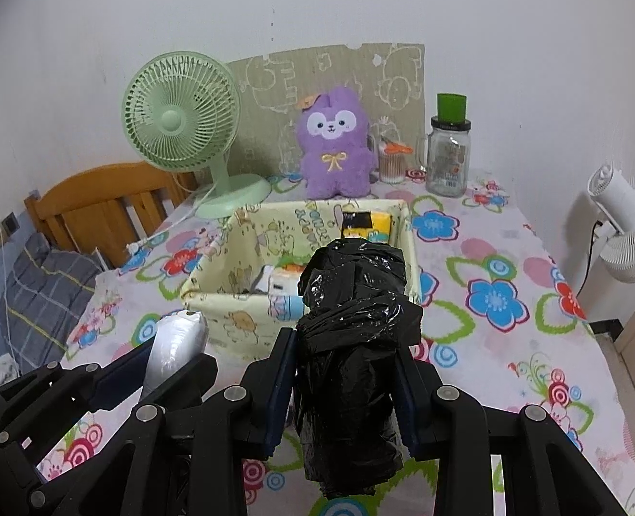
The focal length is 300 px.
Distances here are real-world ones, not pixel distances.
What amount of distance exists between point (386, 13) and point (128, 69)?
622 millimetres

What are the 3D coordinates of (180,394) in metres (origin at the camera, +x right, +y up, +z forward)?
(-0.056, -0.054, 0.101)

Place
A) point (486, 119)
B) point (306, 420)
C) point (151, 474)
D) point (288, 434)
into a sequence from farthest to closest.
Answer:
1. point (486, 119)
2. point (288, 434)
3. point (306, 420)
4. point (151, 474)

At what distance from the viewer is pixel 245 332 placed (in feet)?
0.775

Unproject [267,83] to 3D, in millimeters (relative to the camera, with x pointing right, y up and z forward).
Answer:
(-111, 369, 547)

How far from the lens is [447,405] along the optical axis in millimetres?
67

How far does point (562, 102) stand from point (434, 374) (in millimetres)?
734

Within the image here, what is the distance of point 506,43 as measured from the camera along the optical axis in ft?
1.297

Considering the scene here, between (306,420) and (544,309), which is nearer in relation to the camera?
(306,420)

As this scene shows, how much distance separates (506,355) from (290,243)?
0.901 ft

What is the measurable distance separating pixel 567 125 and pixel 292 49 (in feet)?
2.115

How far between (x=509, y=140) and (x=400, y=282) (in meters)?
0.627

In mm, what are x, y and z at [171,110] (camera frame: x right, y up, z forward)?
(-229, 225, 378)

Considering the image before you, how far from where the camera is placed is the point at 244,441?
0.064m

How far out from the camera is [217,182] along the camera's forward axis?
0.565m

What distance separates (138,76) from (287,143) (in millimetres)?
361

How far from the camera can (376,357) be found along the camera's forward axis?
3.68 inches

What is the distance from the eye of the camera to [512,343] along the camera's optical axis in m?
0.249

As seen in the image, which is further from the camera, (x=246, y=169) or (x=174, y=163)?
(x=246, y=169)

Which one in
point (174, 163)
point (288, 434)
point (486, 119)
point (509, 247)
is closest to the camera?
point (288, 434)

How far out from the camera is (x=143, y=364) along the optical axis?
0.401 ft

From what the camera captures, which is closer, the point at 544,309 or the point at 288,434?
the point at 288,434

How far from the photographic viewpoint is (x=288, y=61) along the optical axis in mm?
512
